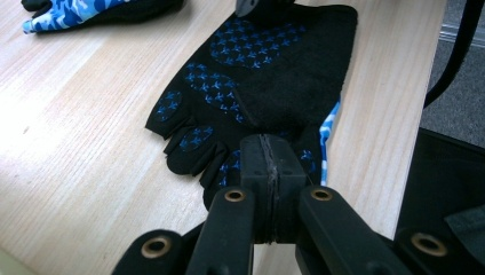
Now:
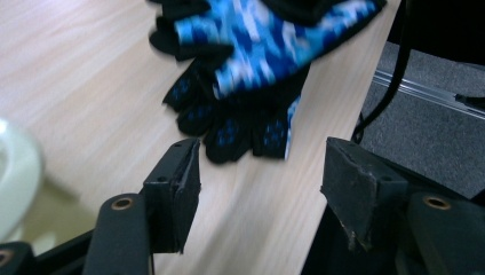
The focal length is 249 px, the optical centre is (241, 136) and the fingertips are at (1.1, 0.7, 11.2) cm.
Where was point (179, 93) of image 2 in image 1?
[166, 111]
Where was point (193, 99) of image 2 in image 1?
[185, 118]
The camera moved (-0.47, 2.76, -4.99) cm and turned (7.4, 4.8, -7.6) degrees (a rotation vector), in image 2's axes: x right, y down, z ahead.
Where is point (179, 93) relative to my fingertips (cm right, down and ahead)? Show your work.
Match in image 1: (166, 111)
Lens distortion: small
Without the rotation = (166, 111) rotated by (-7.4, -4.8, 7.6) degrees = (145, 132)
Parallax in y = 132 − 93 = 39 px
Pixels from centre = 132 − 136 = -4 px
Depth = (focal length × move down − pixels from centre × move ahead) / parallax = (249 × 2.76 − (-4) × (-4.99)) / 39 = (687.24 − 19.96) / 39 = 667.28 / 39 = 17.1 cm
Right of the camera = (x − centre x) × depth / focal length = (179 − 241) × 17.1 / 249 = -4.3 cm
Down from the camera = (y − centre y) × depth / focal length = (93 − 136) × 17.1 / 249 = -3.0 cm
Offset = (right, down, depth) − fingertips = (-4.3, -3.0, 17.1) − (1.1, 0.7, 11.2) = (-5.4, -3.7, 5.9) cm
Between the fingers? no
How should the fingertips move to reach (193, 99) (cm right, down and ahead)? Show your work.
Match in image 1: (185, 118)
Lens distortion: small
Without the rotation = (185, 118) rotated by (-7.4, -4.8, 7.6) degrees = (164, 141)
Parallax in y = 141 − 99 = 42 px
Pixels from centre = 141 − 136 = 5 px
Depth = (focal length × move down − pixels from centre × move ahead) / parallax = (249 × 2.76 − 5 × (-4.99)) / 42 = (687.24 − (-24.95)) / 42 = 712.19 / 42 = 17.0 cm
Right of the camera = (x − centre x) × depth / focal length = (193 − 241) × 17.0 / 249 = -3.3 cm
Down from the camera = (y − centre y) × depth / focal length = (99 − 136) × 17.0 / 249 = -2.5 cm
Offset = (right, down, depth) − fingertips = (-3.3, -2.5, 17.0) − (1.1, 0.7, 11.2) = (-4.4, -3.2, 5.8) cm
Between the fingers? no
